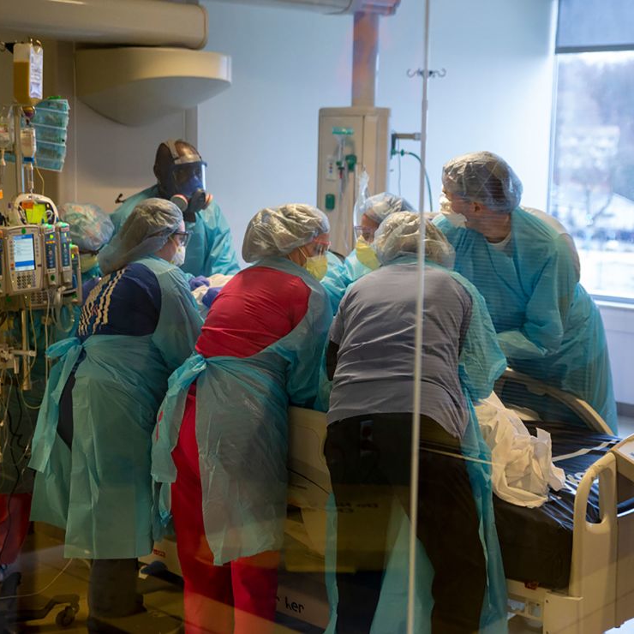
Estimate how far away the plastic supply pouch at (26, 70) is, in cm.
269.1
